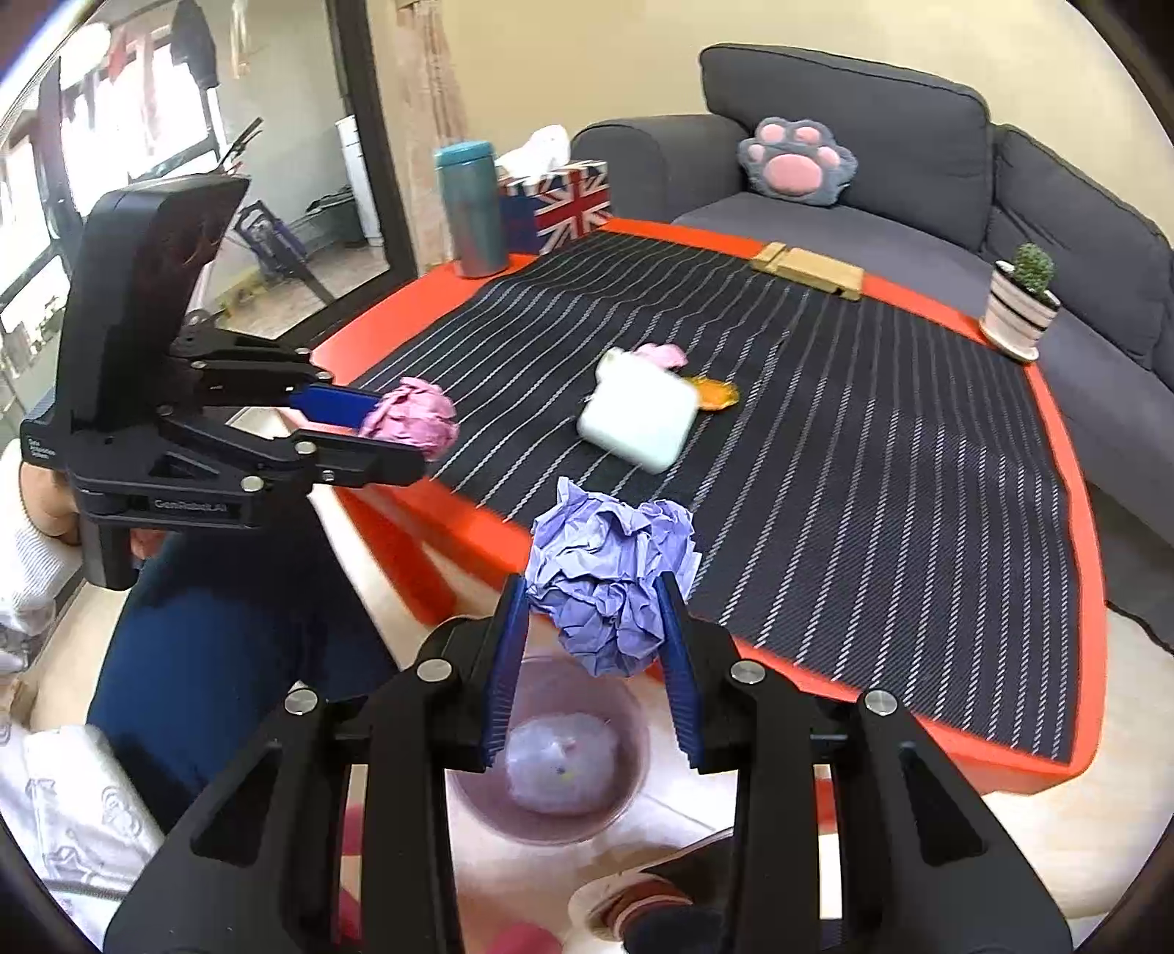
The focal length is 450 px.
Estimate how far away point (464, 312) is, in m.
0.411
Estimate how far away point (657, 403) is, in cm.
25.0
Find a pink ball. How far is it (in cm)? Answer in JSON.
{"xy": [412, 419], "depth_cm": 16.4}
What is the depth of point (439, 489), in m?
0.257
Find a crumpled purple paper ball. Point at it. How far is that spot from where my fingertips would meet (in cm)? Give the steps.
Where the fingertips would meet: at (590, 600), depth ≈ 12.9 cm
Crumpled purple paper ball: at (613, 580), depth ≈ 11.0 cm
Forward = object depth − fingertip depth = 11.0 − 12.9 = -1.9 cm
Right of the fingertips ≈ 0.6 cm
Down from the fingertips ≈ -1.0 cm
Straight-line distance = √(forward² + right² + down²) = √((-1.9)² + 0.6² + (-1.0)²) = 2.2 cm
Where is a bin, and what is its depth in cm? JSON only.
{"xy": [558, 756], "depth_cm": 51.6}
